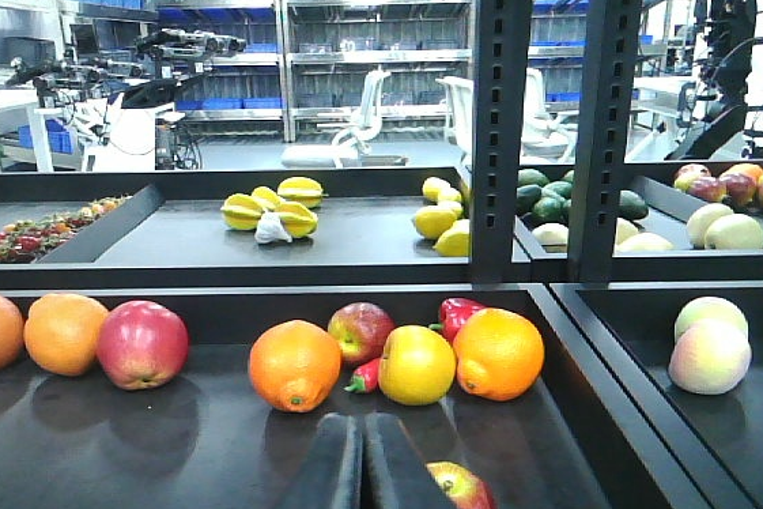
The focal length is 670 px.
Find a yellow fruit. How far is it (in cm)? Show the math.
Pixel: (418, 362)
Opposite edges: (416, 325), (416, 404)
Span in the image = 404 - 325 = 79 px
Real span ~ 8.2 cm
Distance = focal length * real span / span in the image = 670 * 8.2 / 79 = 69.5 cm
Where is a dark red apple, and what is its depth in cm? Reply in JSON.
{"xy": [359, 325], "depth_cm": 76.3}
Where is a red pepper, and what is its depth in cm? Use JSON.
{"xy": [363, 383], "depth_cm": 73.0}
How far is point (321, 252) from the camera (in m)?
1.225
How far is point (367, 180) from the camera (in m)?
1.617
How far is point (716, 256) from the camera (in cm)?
92.6
